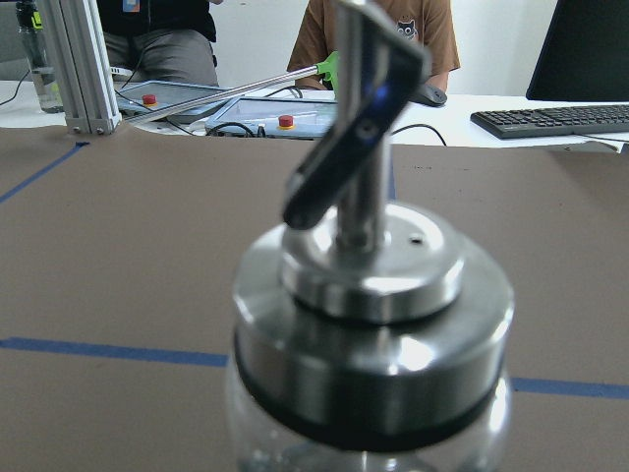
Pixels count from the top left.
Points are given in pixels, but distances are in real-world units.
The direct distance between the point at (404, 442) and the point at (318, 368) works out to 1.9 cm.
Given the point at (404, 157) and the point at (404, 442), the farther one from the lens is the point at (404, 157).
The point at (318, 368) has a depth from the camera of 6.9 cm.
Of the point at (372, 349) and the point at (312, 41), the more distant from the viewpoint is the point at (312, 41).
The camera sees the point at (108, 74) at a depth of 59.3 cm.
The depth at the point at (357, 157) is 6.9 cm.
